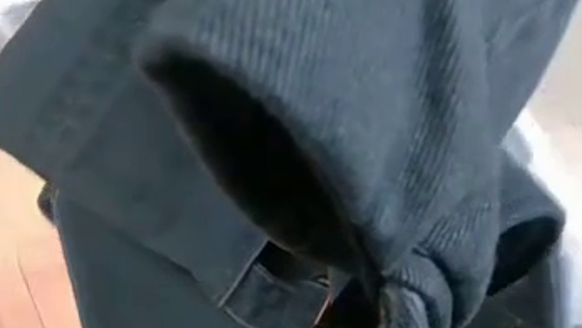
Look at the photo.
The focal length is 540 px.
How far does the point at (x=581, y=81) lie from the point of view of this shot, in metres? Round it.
Around 1.21 m.

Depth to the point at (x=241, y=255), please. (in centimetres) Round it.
It's about 13 cm away.

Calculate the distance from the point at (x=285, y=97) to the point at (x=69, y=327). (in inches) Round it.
Best guess: 11 in.

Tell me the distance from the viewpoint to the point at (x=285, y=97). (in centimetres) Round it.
I'd estimate 7 cm.

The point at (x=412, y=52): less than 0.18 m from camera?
yep

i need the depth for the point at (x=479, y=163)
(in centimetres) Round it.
Approximately 8 cm.

